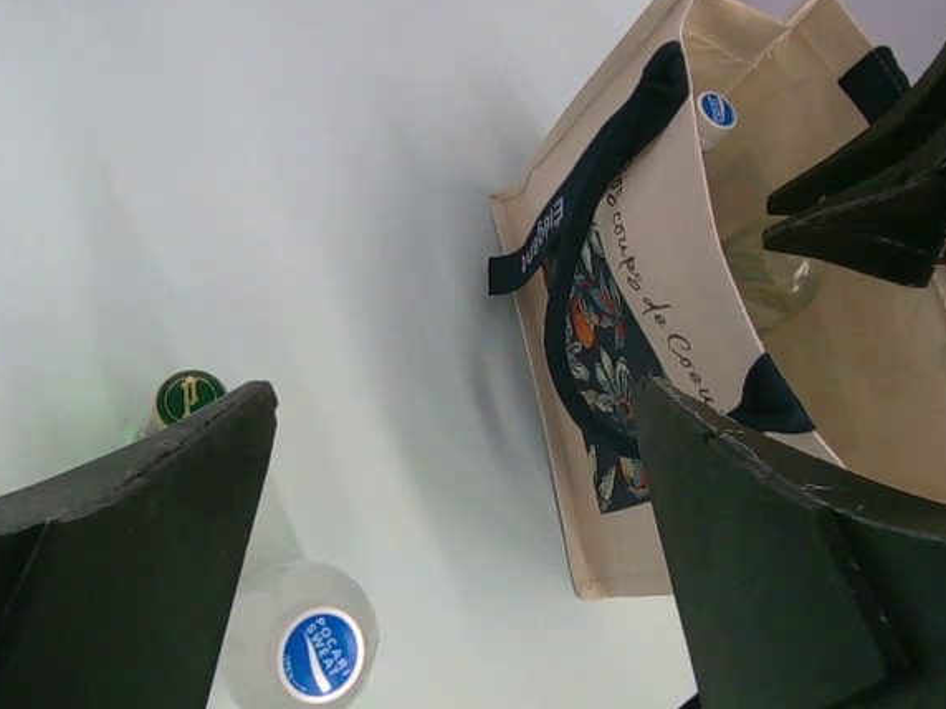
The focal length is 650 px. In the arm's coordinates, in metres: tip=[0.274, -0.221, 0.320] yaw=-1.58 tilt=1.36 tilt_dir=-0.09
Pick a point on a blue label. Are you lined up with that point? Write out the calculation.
Blue label: at (320, 651)
Where the gripper would land if lowered vertically: (298, 549)
Error right in the image ~ -0.010 m (measured parallel to the ground, though from here the point appears right of the landing spot)
Error up in the image ~ -0.055 m
Image right, in the arm's axes = (cos(yaw), sin(yaw)) = (cos(-1.58), sin(-1.58)) = (-0.009, -1.000)
Image up, in the arm's axes = (-sin(yaw), cos(yaw)) = (1.000, -0.009)
Move = error right * image right + error up * image up = -0.010 * (-0.009, -1.000) + (-0.055) * (1.000, -0.009) = (-0.055, 0.010) m
New position = tip + move = (0.274, -0.221) + (-0.055, 0.010) = (0.219, -0.211) m
Distance to move = sqrt((-0.055)**2 + 0.010**2) = 0.056 m
Lined up (within 0.02 m)? 0.056 >= 0.02, so no
